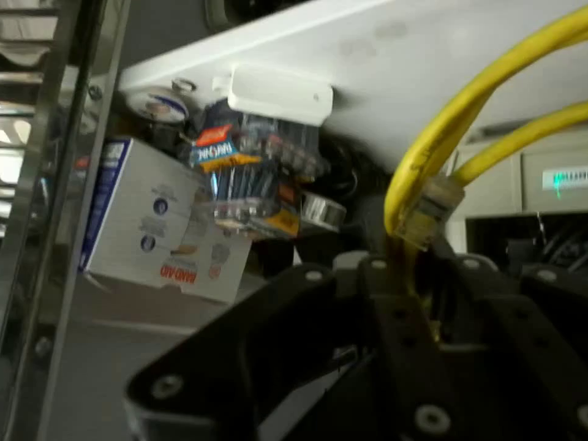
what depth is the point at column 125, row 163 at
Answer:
About 33.7 cm.
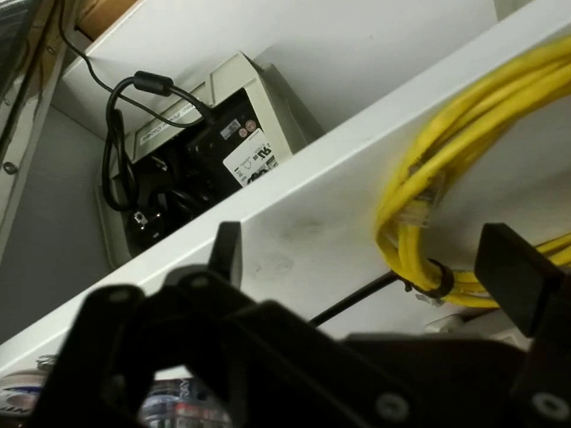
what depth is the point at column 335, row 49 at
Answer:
About 48.3 cm.
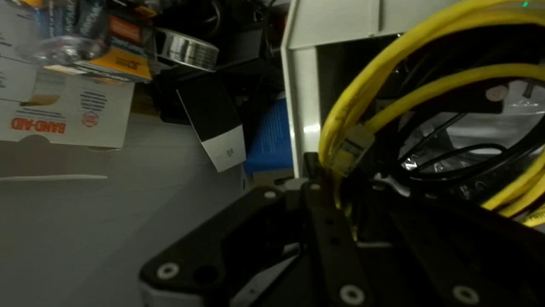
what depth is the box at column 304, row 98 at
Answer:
About 19.4 cm.
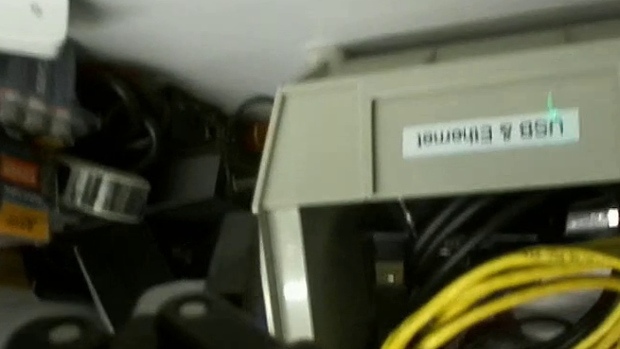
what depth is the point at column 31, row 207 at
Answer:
About 35.3 cm.
